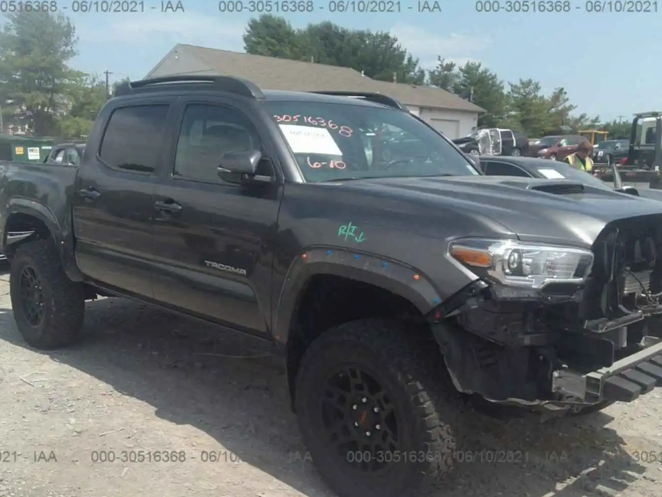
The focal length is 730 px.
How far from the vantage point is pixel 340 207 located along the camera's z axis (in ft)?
11.7

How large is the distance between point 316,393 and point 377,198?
1.02 m

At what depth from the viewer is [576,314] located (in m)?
3.05

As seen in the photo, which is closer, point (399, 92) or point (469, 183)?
point (469, 183)

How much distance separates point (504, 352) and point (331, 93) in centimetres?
272

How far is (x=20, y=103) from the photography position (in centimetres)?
4304

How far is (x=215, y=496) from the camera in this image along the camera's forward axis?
3708mm

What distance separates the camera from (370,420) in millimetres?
3452

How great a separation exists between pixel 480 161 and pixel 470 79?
5302 cm

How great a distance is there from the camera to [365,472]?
3.50 m

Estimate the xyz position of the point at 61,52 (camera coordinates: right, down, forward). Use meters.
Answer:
(-15.93, -11.57, 43.78)

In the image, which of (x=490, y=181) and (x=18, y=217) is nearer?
(x=490, y=181)

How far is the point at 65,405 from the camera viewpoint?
4.88m

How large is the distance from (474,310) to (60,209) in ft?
12.5

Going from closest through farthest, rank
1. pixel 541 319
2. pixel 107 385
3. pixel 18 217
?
pixel 541 319 → pixel 107 385 → pixel 18 217

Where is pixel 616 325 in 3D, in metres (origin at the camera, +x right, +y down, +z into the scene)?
(1.23, 0.33, 3.14)

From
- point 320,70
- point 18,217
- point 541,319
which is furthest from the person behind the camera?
point 320,70

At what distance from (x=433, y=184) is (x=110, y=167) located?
8.10 ft

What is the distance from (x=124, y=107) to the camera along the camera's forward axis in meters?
5.28

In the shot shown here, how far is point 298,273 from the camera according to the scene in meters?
3.65

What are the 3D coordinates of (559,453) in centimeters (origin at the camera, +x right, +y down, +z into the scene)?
(133, 119, 421)

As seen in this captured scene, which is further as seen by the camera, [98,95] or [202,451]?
[98,95]

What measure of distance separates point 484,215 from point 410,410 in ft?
2.99
